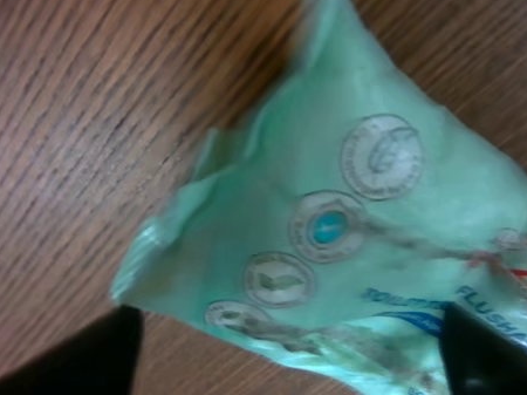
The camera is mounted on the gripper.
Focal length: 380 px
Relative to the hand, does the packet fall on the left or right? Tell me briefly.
Should be right.
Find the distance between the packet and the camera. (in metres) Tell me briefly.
That's 0.085 metres.
